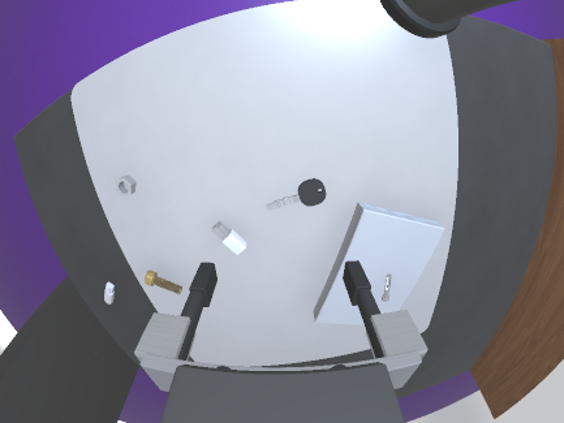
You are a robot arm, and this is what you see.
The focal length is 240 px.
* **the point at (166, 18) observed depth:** 60 centimetres
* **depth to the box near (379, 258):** 23 centimetres
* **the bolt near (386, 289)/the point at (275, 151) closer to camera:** The point at (275, 151)
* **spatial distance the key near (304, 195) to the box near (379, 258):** 10 centimetres
